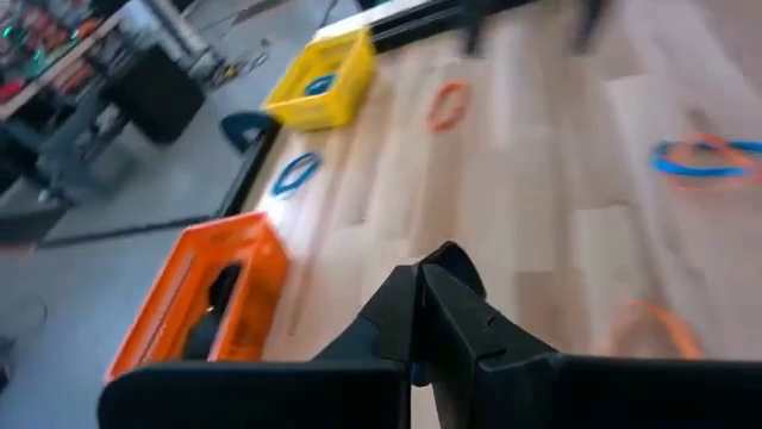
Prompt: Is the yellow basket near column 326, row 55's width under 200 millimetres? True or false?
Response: True.

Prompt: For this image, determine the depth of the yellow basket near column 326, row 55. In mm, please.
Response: Roughly 579 millimetres from the viewpoint.

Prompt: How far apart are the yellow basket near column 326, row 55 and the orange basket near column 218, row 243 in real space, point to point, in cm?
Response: About 33.9 centimetres, straight-line.

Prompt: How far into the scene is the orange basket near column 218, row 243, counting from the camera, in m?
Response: 0.393 metres, roughly.

